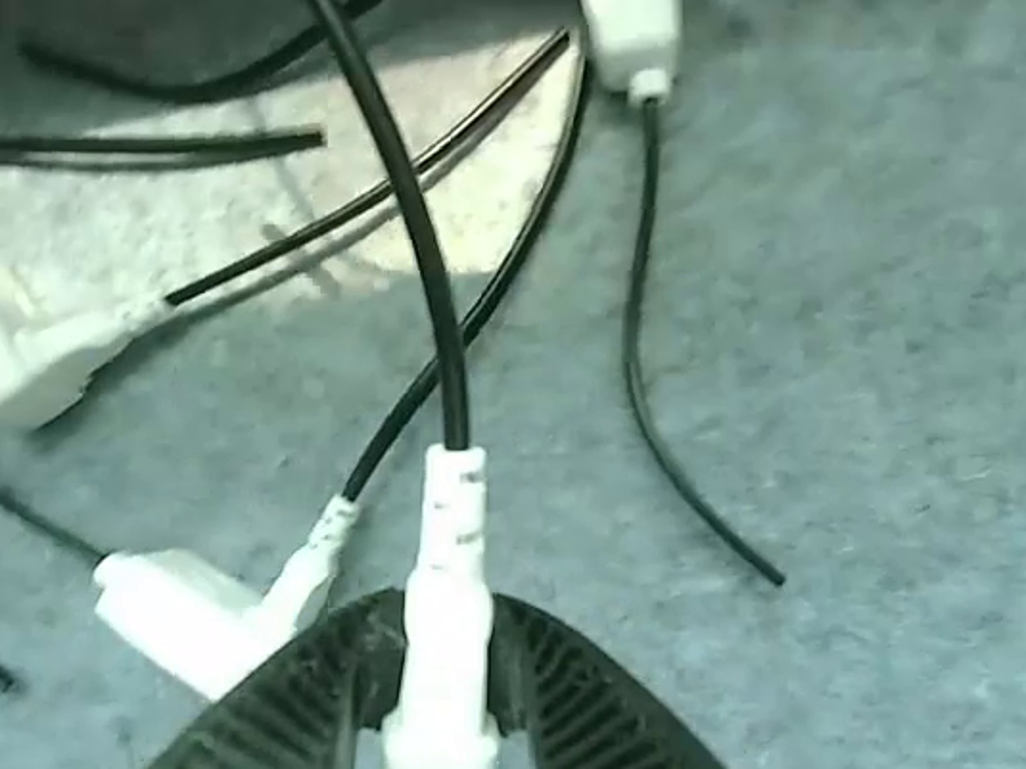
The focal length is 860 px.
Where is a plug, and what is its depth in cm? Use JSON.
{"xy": [631, 27], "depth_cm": 19.2}
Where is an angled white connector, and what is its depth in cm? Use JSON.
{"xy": [10, 359], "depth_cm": 21.7}
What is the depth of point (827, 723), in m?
0.21
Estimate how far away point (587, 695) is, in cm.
10.6
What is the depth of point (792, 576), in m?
0.21
